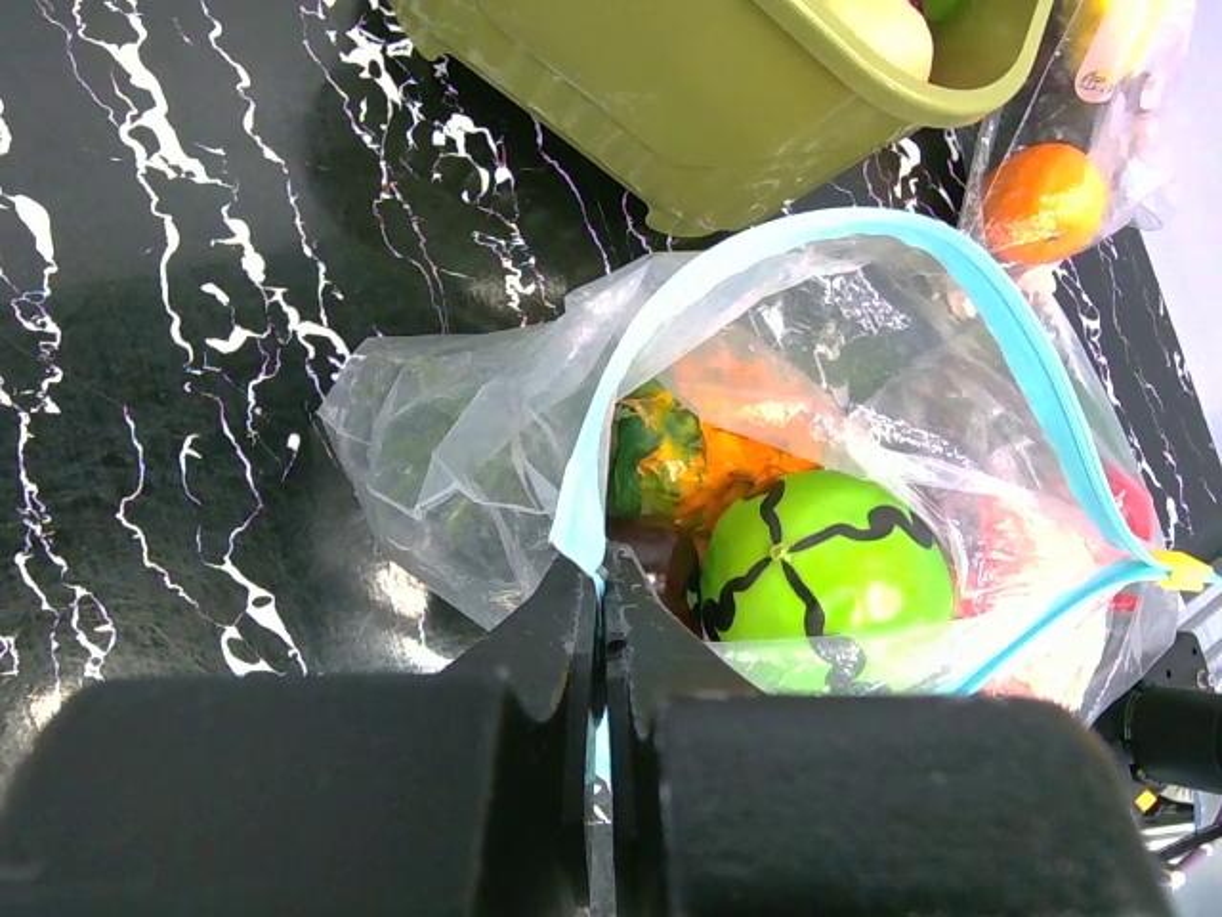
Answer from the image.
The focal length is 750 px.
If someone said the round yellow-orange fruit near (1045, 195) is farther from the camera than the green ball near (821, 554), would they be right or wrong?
Right.
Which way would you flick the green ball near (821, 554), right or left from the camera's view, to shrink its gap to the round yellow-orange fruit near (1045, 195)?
Right.
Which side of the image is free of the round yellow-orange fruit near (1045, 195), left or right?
Left.
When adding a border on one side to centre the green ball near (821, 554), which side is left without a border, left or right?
Left.
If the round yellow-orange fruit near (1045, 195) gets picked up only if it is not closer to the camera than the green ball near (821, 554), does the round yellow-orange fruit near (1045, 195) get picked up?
Yes.
